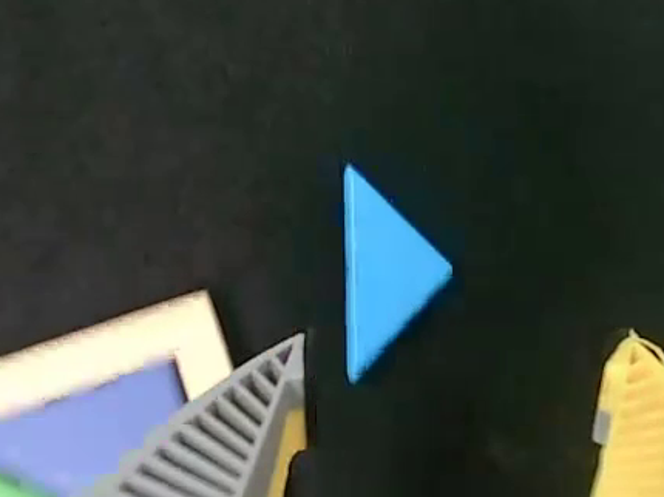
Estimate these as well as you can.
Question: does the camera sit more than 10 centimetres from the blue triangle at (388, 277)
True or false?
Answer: true

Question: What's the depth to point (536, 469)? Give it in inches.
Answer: 6.4 inches

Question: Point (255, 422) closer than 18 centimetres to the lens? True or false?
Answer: true

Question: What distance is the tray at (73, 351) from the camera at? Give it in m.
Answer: 0.154 metres

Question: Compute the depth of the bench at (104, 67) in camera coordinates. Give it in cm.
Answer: 15.9 centimetres

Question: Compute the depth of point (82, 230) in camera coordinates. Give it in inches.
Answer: 6.1 inches

